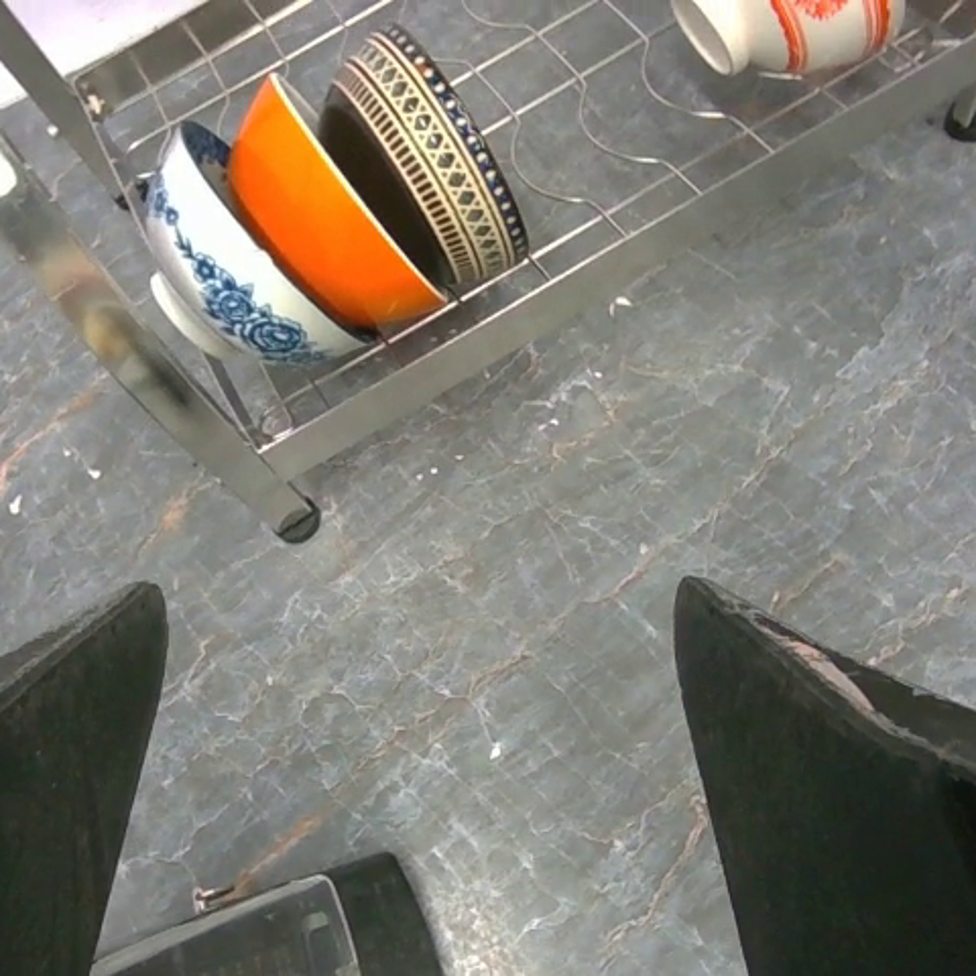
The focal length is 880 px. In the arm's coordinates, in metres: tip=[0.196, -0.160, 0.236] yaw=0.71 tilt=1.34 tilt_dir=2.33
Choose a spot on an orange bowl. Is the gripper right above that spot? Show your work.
Orange bowl: pixel (310, 222)
Where the gripper would land: (554, 782)
Gap right in the picture: about -0.066 m
Gap up in the picture: about 0.187 m
Picture right, in the arm's axes = (cos(yaw), sin(yaw)) = (cos(0.71), sin(0.71)) = (0.758, 0.652)
Picture up, in the arm's axes = (-sin(yaw), cos(yaw)) = (-0.652, 0.758)
Move = gap right * picture right + gap up * picture up = -0.066 * (0.758, 0.652) + 0.187 * (-0.652, 0.758) = (-0.172, 0.099) m
New position = tip + move = (0.196, -0.160) + (-0.172, 0.099) = (0.024, -0.061) m
Distance to move = sqrt((-0.172)^2 + 0.099^2) = 0.198 m
Lined up (within 0.02 m)? 0.198 >= 0.02, so no
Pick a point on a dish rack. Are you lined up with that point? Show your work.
Dish rack: pixel (645, 147)
Where the gripper would land: (554, 782)
Gap right in the picture: about 0.071 m
Gap up in the picture: about 0.317 m
Picture right, in the arm's axes = (cos(yaw), sin(yaw)) = (cos(0.71), sin(0.71)) = (0.758, 0.652)
Picture up, in the arm's axes = (-sin(yaw), cos(yaw)) = (-0.652, 0.758)
Move = gap right * picture right + gap up * picture up = 0.071 * (0.758, 0.652) + 0.317 * (-0.652, 0.758) = (-0.153, 0.287) m
New position = tip + move = (0.196, -0.160) + (-0.153, 0.287) = (0.043, 0.127) m
Distance to move = sqrt((-0.153)^2 + 0.287^2) = 0.325 m
Lined up (within 0.02 m)? 0.325 >= 0.02, so no
